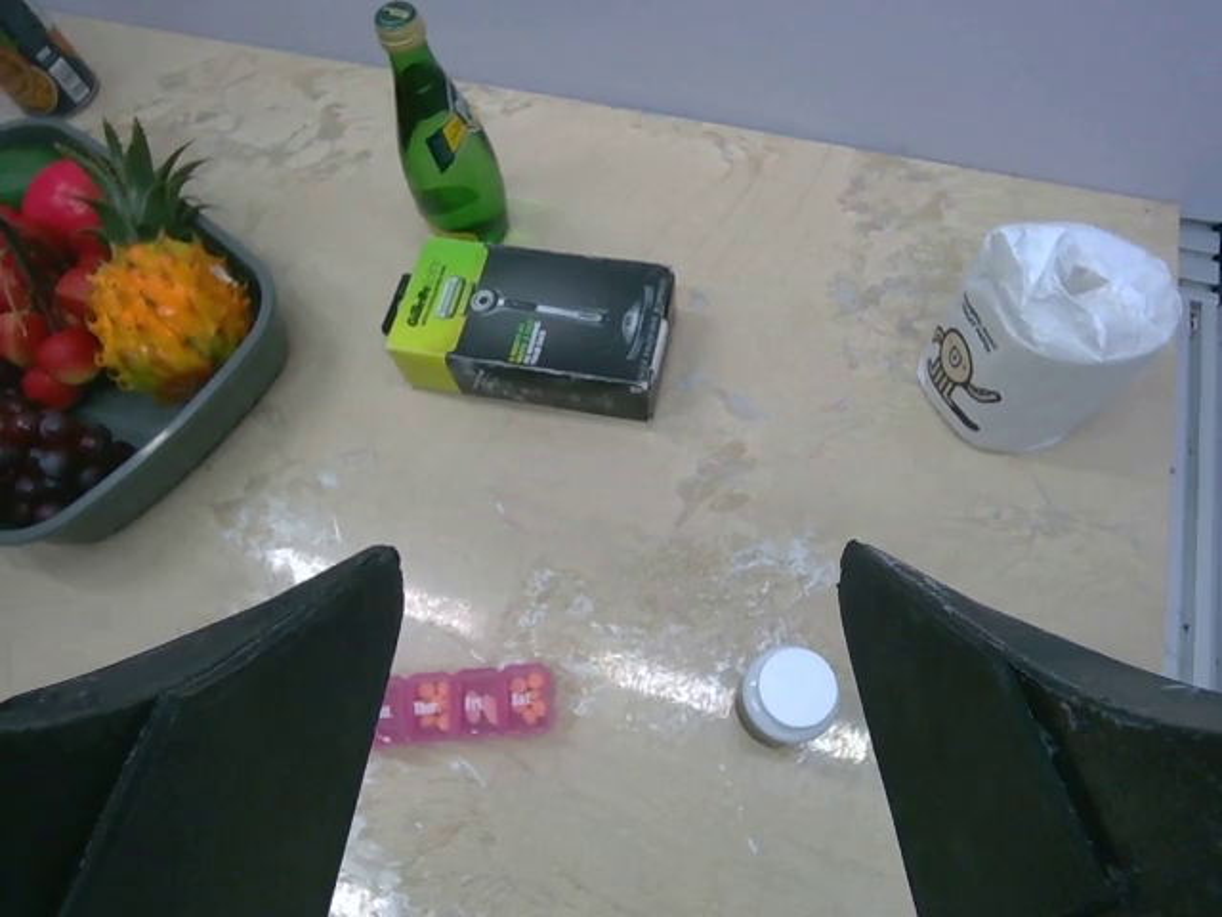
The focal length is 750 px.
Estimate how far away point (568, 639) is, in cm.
47.4
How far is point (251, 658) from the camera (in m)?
0.088
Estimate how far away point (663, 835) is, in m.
0.426
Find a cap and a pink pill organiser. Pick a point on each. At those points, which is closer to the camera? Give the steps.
Cap: at (791, 688), depth ≈ 37.0 cm
Pink pill organiser: at (472, 702), depth ≈ 44.1 cm
Compare the depths: 37.0 < 44.1
Closer: cap
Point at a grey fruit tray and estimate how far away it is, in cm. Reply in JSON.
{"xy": [176, 438], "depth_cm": 48.4}
